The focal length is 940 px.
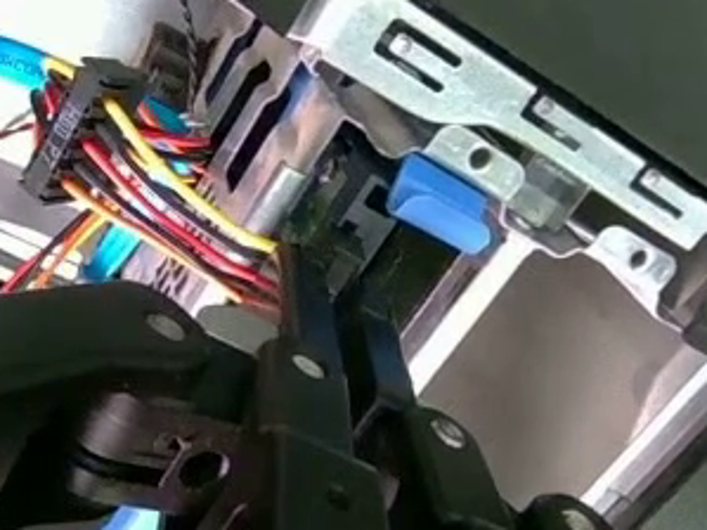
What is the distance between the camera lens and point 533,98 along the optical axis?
0.139 metres

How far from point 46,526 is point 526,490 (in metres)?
0.139

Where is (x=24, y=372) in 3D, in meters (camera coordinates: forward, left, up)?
(0.090, 0.033, -0.011)

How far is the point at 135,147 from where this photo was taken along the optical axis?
0.157m

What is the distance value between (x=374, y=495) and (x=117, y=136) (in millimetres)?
87

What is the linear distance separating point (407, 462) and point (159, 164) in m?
0.068

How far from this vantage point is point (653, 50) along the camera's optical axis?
0.136 metres

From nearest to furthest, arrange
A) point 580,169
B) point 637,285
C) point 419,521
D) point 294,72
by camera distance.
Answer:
point 419,521
point 580,169
point 637,285
point 294,72

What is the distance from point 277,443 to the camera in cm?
9.6

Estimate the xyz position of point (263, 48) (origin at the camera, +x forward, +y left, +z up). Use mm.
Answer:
(218, 21, 49)

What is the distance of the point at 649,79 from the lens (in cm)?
13.7

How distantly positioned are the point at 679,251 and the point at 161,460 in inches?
3.90

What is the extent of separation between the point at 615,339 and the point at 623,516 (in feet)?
0.161

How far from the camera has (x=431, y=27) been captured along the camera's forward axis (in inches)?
5.15

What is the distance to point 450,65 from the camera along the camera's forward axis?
13.4 centimetres

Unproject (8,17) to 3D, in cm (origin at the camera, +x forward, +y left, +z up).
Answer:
(27.7, 10.2, 7.3)

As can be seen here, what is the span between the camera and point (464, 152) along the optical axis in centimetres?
15.1

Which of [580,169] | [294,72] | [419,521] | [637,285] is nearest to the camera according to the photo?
[419,521]

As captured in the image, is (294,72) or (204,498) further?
(294,72)

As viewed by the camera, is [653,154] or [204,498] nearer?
[204,498]

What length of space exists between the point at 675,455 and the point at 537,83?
0.078m

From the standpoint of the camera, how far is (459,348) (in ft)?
0.922

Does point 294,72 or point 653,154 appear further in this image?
point 294,72
